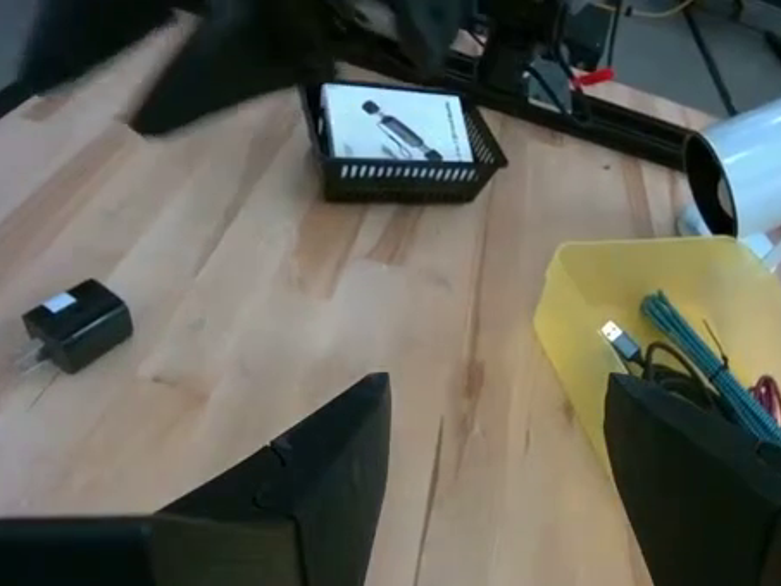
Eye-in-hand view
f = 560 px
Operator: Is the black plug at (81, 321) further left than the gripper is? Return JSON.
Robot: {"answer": true}
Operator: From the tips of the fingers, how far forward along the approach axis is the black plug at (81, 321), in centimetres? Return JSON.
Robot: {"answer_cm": 17.1}
